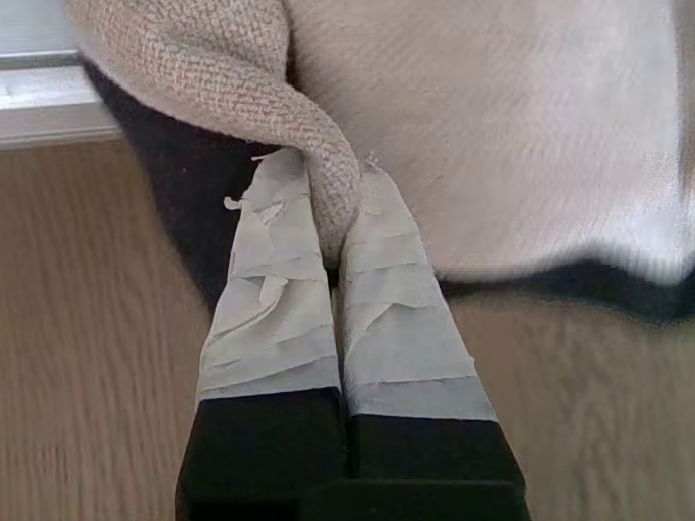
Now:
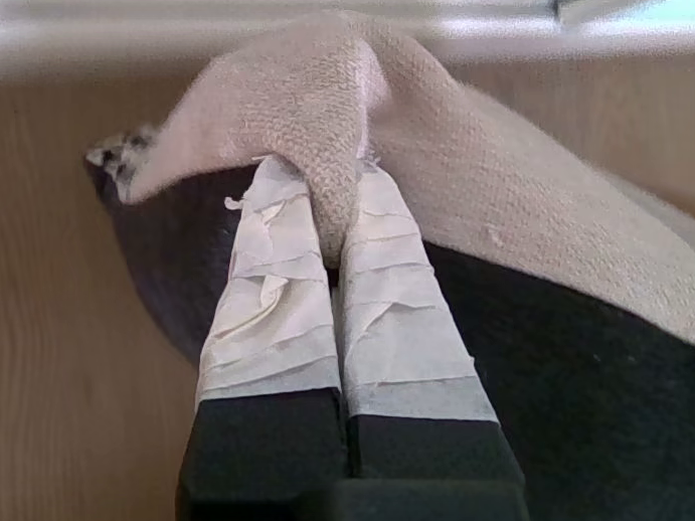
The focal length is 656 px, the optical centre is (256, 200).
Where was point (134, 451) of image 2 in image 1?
out of view
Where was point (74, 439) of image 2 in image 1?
out of view
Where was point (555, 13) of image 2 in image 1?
out of view
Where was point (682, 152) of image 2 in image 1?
out of view
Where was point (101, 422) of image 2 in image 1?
out of view
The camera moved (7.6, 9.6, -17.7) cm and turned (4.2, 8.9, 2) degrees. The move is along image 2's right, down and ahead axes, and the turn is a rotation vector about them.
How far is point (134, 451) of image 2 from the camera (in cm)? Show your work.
Match in image 1: out of view, so can't triangulate
Estimated depth ≈ 55.4 cm
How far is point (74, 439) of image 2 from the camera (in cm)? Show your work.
Match in image 1: out of view, so can't triangulate
Estimated depth ≈ 53.4 cm
